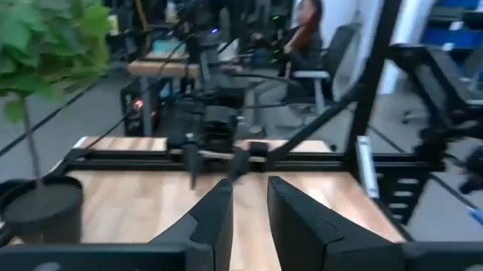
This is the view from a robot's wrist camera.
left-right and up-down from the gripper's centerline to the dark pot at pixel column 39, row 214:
0.291 metres to the left / 0.192 metres down
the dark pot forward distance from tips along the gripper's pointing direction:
0.255 metres
